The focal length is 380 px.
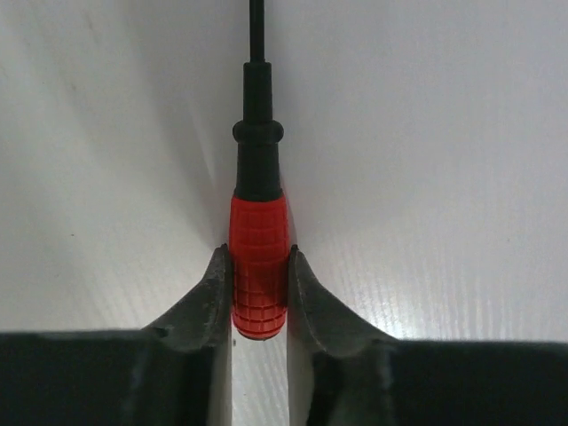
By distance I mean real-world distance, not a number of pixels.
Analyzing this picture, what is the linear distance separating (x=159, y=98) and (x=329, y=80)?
5.8cm

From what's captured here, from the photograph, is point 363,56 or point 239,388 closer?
point 363,56

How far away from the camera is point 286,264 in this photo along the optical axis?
136 millimetres

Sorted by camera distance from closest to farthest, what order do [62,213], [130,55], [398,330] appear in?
[130,55]
[62,213]
[398,330]

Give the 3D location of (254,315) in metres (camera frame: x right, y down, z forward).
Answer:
(-0.011, 0.037, 0.138)

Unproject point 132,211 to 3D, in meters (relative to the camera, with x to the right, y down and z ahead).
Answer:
(-0.059, 0.000, 0.146)

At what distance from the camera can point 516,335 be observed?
0.573 ft

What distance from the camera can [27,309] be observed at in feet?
0.545

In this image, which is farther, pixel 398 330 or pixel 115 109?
pixel 398 330

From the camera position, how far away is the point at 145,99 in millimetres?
128

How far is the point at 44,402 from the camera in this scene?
3.0 cm

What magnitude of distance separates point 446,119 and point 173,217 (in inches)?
4.15

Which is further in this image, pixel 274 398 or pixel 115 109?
pixel 274 398

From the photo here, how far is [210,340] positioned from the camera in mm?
66

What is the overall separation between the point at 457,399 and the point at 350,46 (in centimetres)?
11.3

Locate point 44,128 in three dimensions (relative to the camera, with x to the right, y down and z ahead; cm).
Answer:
(-8.5, -3.0, 13.2)

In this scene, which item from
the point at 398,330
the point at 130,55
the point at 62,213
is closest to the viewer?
the point at 130,55

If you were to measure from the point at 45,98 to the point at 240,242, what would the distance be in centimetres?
8.4

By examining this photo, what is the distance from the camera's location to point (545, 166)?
14.1cm

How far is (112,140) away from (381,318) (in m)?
0.131

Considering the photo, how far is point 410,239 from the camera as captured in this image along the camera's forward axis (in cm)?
15.3

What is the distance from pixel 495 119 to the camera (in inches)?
5.24
